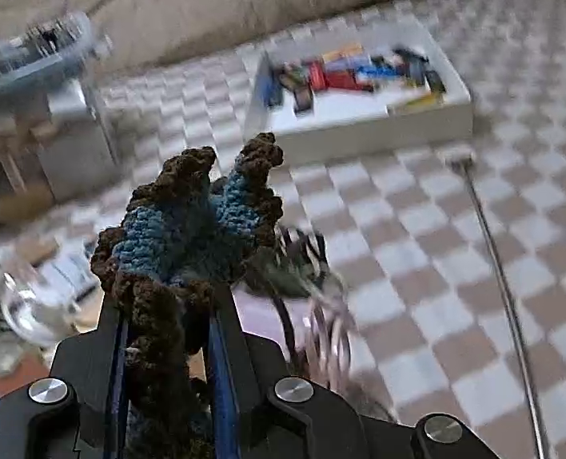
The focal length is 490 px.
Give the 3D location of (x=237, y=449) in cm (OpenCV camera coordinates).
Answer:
(-0.6, 3.6, 7.4)

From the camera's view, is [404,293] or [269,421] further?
[404,293]

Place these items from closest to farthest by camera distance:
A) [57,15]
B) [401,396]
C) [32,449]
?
[32,449] → [401,396] → [57,15]

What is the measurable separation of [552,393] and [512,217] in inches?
7.15

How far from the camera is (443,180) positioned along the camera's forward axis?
47.8 cm

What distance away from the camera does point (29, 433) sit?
0.064 m

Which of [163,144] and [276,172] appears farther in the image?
[163,144]

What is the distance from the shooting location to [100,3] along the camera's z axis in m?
1.005

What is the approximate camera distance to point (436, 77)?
0.651 m

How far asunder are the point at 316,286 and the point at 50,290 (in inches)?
8.94

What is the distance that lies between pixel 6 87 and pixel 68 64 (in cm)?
8.4

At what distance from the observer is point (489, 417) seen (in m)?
0.268

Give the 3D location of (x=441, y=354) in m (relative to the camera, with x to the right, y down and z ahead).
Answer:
(0.110, 0.085, 0.318)

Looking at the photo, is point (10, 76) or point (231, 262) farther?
point (10, 76)

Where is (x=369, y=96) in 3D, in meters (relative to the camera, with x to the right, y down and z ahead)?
(0.123, -0.176, 0.655)

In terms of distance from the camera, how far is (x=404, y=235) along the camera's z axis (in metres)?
0.429

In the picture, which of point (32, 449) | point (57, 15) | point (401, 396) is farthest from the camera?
point (57, 15)

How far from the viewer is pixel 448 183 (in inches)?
18.66

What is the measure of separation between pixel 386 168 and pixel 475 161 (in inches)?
3.84

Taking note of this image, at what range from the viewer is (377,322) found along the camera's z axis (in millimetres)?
356

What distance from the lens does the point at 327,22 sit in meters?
0.964

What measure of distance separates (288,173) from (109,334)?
47.7cm

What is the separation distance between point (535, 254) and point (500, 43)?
1.589ft
